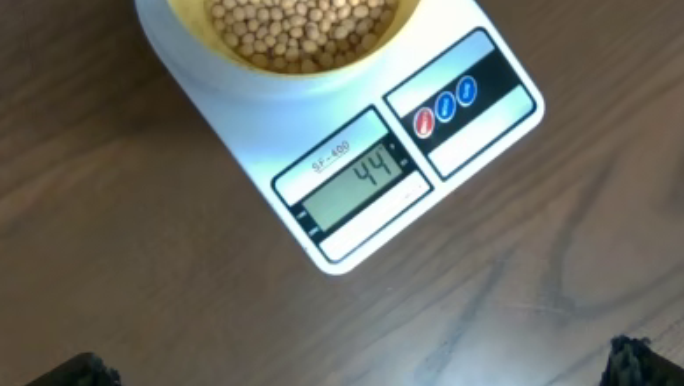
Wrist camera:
The real-world distance between point 292,172 and point 609,188 is approximately 18.0 cm.
The distance between the camera and the scale near 479,88 comes out to 30.2 cm.
From point 607,306 to the scale near 479,88 it is 14.1 cm.
In the real scene, point 588,20 and point 634,34 are separated by 2.9 cm, point to point.
By my estimate, point 634,34 is 32.7 cm from the camera.
The estimated depth of point 607,306 from the camera is 31.3 cm.
